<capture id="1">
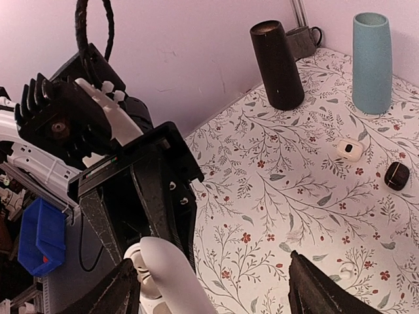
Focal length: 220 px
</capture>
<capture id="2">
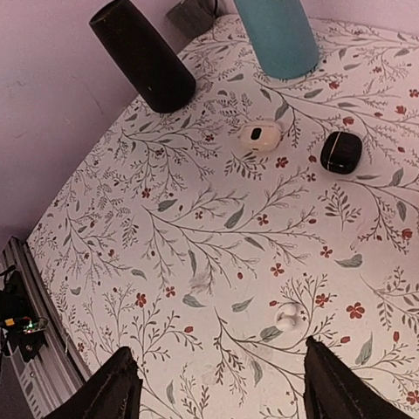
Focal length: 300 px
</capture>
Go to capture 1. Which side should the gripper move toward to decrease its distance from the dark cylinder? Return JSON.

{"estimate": "right"}

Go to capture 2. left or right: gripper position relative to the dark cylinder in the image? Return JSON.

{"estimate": "right"}

